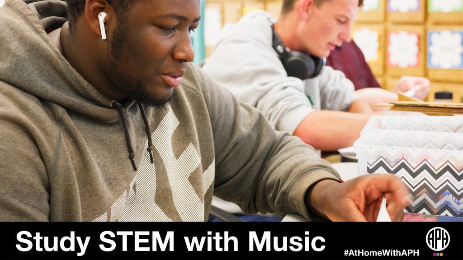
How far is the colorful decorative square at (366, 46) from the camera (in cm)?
331.1
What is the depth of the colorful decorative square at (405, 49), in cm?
317.4
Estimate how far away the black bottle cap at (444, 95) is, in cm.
179.8
